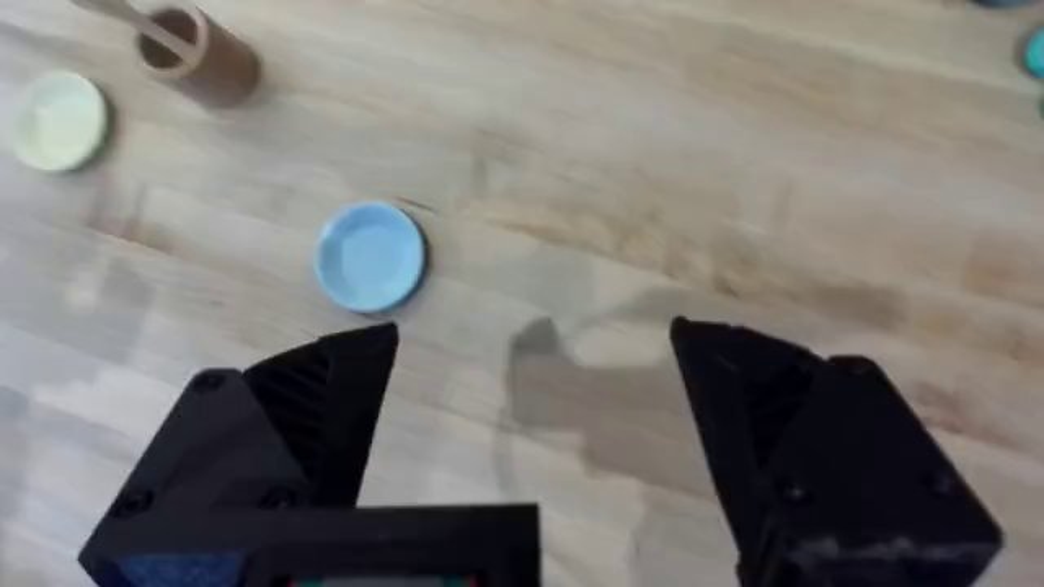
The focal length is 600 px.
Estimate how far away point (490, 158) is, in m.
0.430
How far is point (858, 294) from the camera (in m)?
0.390
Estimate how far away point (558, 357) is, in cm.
41.1
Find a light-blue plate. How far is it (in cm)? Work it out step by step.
Position in the image: (371, 261)
Endpoints: (315, 257), (424, 257)
Span in pixels = 424 − 315 = 109 px
Actual span ≈ 8.0 cm
Distance = focal length × actual span ÷ span in pixels = 600 × 8.0 ÷ 109 = 44.0 cm
